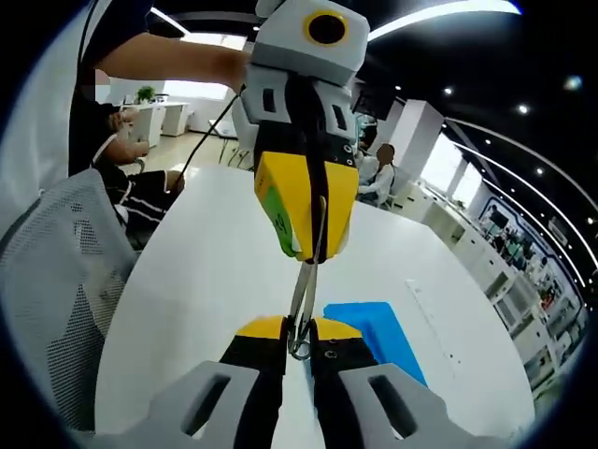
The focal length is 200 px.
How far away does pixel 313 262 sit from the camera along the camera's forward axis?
0.09 meters

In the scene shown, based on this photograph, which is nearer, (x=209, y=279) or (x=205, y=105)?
(x=209, y=279)

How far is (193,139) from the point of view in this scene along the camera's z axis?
3240 mm

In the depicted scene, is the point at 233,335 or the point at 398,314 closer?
the point at 233,335

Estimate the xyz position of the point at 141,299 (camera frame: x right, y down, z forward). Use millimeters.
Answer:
(-213, 95, 188)

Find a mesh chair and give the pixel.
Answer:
(56, 299)

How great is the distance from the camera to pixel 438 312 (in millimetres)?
380

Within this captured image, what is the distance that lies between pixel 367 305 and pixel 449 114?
4.77 metres

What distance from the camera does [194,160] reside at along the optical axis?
242.3 centimetres

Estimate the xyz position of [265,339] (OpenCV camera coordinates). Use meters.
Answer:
(-0.016, 0.050, 0.080)

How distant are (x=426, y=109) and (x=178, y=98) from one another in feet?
17.45

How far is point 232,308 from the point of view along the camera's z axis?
0.25 m

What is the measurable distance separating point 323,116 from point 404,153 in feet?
13.97

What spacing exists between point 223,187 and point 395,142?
4.32m

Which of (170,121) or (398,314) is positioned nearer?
(398,314)

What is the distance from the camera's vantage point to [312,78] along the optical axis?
0.371ft

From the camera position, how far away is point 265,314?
257mm

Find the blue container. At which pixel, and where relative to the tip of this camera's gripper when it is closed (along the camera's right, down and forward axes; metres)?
(369, 337), offset (0.109, 0.115, 0.149)

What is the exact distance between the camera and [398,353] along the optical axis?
22.6cm
